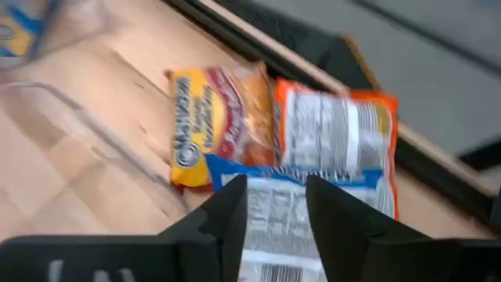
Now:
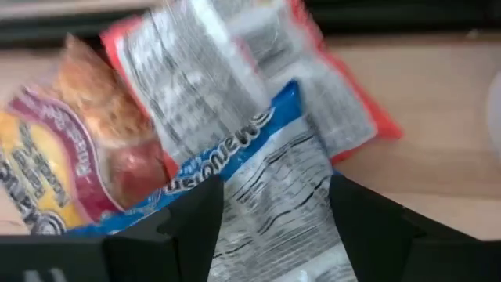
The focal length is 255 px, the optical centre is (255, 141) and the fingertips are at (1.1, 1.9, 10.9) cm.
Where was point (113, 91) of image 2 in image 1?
[268, 110]
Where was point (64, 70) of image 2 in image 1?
[252, 81]
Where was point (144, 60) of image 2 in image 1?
[304, 115]
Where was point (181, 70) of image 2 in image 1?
[321, 135]
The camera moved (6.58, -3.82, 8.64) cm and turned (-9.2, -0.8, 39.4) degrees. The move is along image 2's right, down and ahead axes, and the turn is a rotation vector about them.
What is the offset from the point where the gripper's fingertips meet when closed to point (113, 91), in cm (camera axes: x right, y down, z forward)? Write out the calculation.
Match in image 1: (268, 110)
Lens distortion: small
Without the rotation = (268, 110) rotated by (9.2, 0.8, -39.4) degrees = (235, 68)
Disparity in x = 235 - 113 = 122 px
Pixels from centre = 235 - 255 = -20 px
Depth = (focal length × move right - pixels from centre × move ahead) / disparity = (255 × 6.58 - (-20) × 8.64) / 122 = (1677.9 - (-172.8)) / 122 = 1850.7 / 122 = 15.2 cm
Right of the camera = (x - centre x) × depth / focal length = (113 - 255) × 15.2 / 255 = -8.5 cm
Down from the camera = (y - centre y) × depth / focal length = (91 - 141) × 15.2 / 255 = -3.0 cm
From the fingertips = (right, down, depth) - fingertips = (-8.5, -3.0, 15.2) - (1.1, 1.9, 10.9) = (-9.6, -4.9, 4.3) cm
If I closed now, would that point be between the fingertips? no
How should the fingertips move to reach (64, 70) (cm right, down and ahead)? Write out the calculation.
Match in image 1: (252, 81)
Lens distortion: small
Without the rotation = (252, 81) rotated by (9.2, 0.8, -39.4) degrees = (202, 55)
Disparity in x = 202 - 64 = 138 px
Pixels from centre = 202 - 255 = -53 px
Depth = (focal length × move right - pixels from centre × move ahead) / disparity = (255 × 6.58 - (-53) × 8.64) / 138 = (1677.9 - (-457.92)) / 138 = 2135.82 / 138 = 15.5 cm
Right of the camera ≈ -11.8 cm
Down from the camera ≈ -4.4 cm
From the fingertips = (right, down, depth) - fingertips = (-11.8, -4.4, 15.5) - (1.1, 1.9, 10.9) = (-12.9, -6.3, 4.6) cm
If I closed now, would that point be between the fingertips? no
